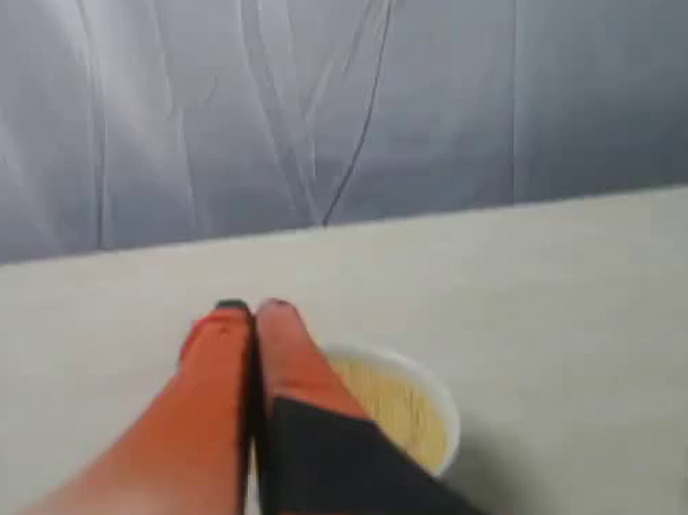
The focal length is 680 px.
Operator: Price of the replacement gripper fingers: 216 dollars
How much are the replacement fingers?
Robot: They cost 216 dollars.
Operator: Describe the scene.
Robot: An orange and black gripper reaches over a pale tabletop. Behind its fingers is a round white-rimmed dish with a yellow inside. A grey sheet hangs in the background.
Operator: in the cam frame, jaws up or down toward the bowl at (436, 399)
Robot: Down.
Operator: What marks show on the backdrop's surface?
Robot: It has creases and folds running mostly up and down.
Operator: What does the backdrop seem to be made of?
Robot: It looks like thin fabric or plastic sheeting.
